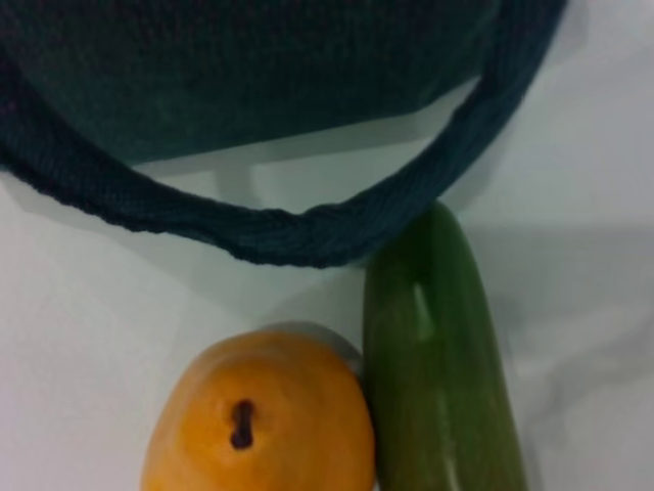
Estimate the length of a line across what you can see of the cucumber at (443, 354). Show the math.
Real span ≈ 4.6 cm
Opposite edges: (363, 372), (497, 343)
Apparent span = √((497 − 363)² + (372 − 343)²) = 137 px
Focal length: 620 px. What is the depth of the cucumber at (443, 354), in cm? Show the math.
Depth = focal length × real span ÷ apparent span = 620 × 4.6 ÷ 137 = 20.8 cm
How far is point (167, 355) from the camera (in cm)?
24.7
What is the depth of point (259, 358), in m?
0.170
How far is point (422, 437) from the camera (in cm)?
19.3
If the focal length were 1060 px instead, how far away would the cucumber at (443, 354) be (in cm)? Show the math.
Depth = focal length × real span ÷ apparent span = 1060 × 4.6 ÷ 137 = 35.6 cm
